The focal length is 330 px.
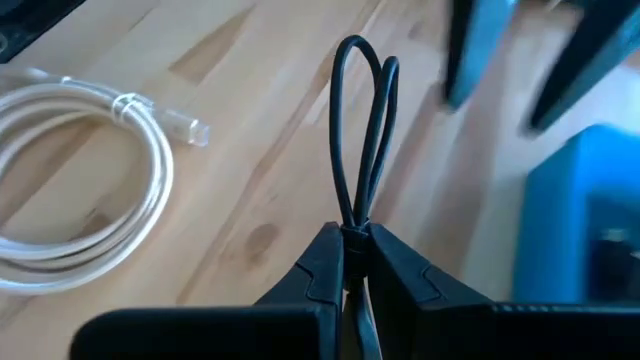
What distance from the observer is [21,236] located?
0.220m

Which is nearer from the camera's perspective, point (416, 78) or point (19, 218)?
point (19, 218)

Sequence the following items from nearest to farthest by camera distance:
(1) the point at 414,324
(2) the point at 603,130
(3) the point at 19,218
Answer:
(1) the point at 414,324 → (3) the point at 19,218 → (2) the point at 603,130

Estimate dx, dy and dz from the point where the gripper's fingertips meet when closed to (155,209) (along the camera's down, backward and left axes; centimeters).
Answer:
(0.2, -11.4, 12.9)

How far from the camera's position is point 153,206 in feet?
0.738

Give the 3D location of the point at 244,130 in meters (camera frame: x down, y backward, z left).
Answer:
(-0.043, -0.278, 0.070)

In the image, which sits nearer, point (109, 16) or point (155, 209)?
point (155, 209)

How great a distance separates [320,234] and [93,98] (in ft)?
0.803

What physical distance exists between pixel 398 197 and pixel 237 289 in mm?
149

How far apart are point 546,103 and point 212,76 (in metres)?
0.266

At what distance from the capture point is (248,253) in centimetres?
24.1

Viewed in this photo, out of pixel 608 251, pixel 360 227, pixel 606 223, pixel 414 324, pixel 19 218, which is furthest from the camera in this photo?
pixel 606 223

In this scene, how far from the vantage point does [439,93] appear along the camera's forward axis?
0.330m

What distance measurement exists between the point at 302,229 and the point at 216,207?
0.069m

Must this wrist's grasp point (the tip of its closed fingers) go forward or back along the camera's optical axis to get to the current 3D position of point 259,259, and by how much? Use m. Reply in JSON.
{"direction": "forward", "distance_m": 0.132}

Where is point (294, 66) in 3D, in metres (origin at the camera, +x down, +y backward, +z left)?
(-0.110, -0.311, 0.031)

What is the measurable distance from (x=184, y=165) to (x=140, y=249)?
7.0cm

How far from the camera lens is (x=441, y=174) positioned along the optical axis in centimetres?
29.5

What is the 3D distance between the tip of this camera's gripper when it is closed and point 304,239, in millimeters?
148

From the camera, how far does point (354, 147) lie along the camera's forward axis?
29.0cm

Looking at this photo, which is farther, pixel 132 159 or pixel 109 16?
pixel 109 16

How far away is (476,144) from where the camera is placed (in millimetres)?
314

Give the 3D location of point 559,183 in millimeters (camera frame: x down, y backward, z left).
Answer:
(2, -258, -187)

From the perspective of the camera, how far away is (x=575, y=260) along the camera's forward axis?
212 millimetres

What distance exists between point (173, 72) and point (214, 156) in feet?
0.299

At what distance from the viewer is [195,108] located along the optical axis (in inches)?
10.90

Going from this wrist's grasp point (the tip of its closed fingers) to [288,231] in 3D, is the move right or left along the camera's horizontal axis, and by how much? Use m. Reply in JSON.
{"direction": "left", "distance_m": 0.040}
